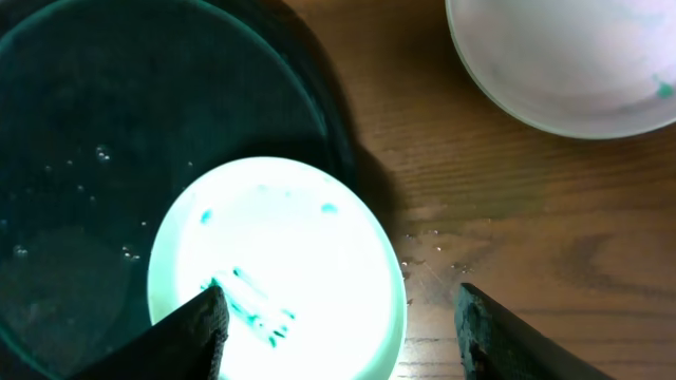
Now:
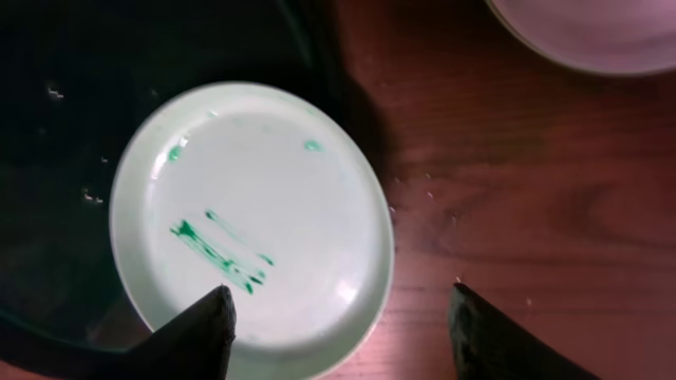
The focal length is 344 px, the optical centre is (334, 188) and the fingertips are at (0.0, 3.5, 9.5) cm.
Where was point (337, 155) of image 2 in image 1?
[351, 216]
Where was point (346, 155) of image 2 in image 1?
[359, 215]
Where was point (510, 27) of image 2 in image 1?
[497, 102]
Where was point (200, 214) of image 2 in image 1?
[228, 272]
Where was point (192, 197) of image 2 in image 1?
[221, 255]
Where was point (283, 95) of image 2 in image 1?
[303, 167]
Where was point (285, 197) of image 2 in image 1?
[305, 255]
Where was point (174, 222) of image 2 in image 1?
[204, 279]
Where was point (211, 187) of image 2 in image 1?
[238, 246]
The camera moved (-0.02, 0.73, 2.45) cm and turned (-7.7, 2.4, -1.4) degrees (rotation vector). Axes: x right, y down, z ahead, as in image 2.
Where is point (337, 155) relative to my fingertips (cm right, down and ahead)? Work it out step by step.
In image 1: (351, 216)
Lens distortion: small
With the camera's turn undone = (351, 216) rotated by (7.7, -2.4, 1.4) degrees = (336, 170)
Parallax in y = 170 − 155 = 15 px
Pixels from centre = 170 − 188 = -18 px
Depth = (focal length × move down − pixels from centre × move ahead) ÷ parallax = (344 × 0.73 − (-18) × 2.45) ÷ 15 = (251.12 − (-44.1)) ÷ 15 = 295.22 ÷ 15 = 19.7 cm
Right of the camera = (x − centre x) × depth ÷ focal length = (337 − 334) × 19.7 ÷ 344 = 0.2 cm
Down from the camera = (y − centre y) × depth ÷ focal length = (155 − 188) × 19.7 ÷ 344 = -1.9 cm
From the fingertips = (right, down, depth) − fingertips = (0.2, -1.9, 19.7) − (0.0, 3.5, 9.5) = (0.2, -5.4, 10.2) cm
Between the fingers? no
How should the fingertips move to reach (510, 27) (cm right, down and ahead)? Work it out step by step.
In image 1: (497, 102)
Lens distortion: small
With the camera's turn undone = (497, 102) rotated by (7.7, -2.4, 1.4) degrees = (489, 57)
Parallax in y = 57 − 27 = 30 px
Pixels from centre = 57 − 188 = -131 px
Depth = (focal length × move down − pixels from centre × move ahead) ÷ parallax = (344 × 0.73 − (-131) × 2.45) ÷ 30 = (251.12 − (-320.95)) ÷ 30 = 572.07 ÷ 30 = 19.1 cm
Right of the camera = (x − centre x) × depth ÷ focal length = (510 − 334) × 19.1 ÷ 344 = 9.8 cm
Down from the camera = (y − centre y) × depth ÷ focal length = (27 − 188) × 19.1 ÷ 344 = -8.9 cm
From the fingertips = (right, down, depth) − fingertips = (9.8, -8.9, 19.1) − (0.0, 3.5, 9.5) = (9.8, -12.4, 9.6) cm
Between the fingers? no
